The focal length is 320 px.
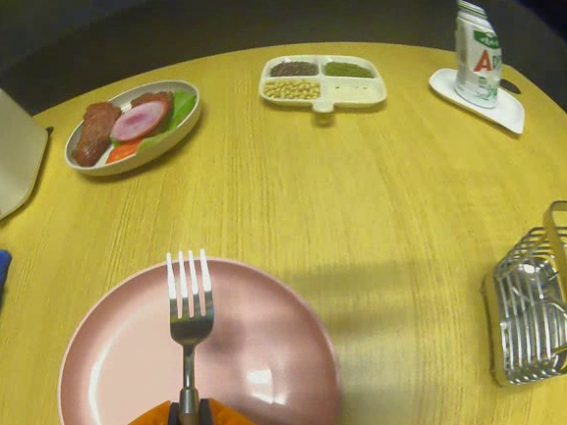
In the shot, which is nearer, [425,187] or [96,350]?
[96,350]

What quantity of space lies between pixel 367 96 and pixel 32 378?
506 mm

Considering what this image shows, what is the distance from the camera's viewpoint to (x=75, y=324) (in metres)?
0.224

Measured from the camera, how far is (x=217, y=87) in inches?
17.73

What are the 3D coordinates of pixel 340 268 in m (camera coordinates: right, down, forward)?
(0.044, 0.046, 0.241)

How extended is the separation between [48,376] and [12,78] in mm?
745

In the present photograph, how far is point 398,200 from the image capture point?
0.278m

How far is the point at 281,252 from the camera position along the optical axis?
10.01 inches

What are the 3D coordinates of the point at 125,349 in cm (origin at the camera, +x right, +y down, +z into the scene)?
(-11.4, 11.5, 19.5)

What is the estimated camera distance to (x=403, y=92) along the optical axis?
395 mm

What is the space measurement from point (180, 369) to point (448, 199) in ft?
0.921

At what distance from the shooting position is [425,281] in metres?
0.228

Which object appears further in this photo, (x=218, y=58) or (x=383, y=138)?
(x=218, y=58)

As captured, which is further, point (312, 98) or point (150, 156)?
point (312, 98)

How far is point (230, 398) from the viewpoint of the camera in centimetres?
17.5

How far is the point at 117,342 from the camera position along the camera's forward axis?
0.198 m

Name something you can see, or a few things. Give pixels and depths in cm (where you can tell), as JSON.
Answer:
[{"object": "silver fork", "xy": [191, 307]}, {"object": "wire cutlery holder", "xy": [551, 301]}, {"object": "white coaster", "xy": [506, 114]}, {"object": "pink plate", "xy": [262, 355], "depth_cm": 19.1}, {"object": "wooden table", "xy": [400, 208], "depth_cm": 27.2}]

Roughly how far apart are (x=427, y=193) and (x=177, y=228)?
0.770ft
